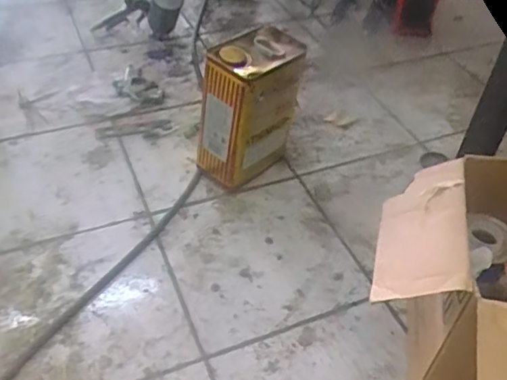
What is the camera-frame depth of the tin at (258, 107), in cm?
97.0
